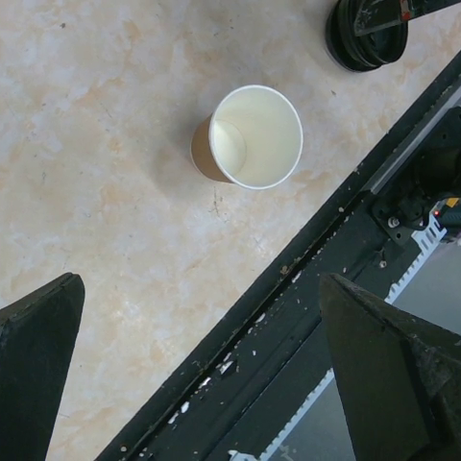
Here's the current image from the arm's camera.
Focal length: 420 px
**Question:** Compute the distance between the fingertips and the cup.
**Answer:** 31.4 cm

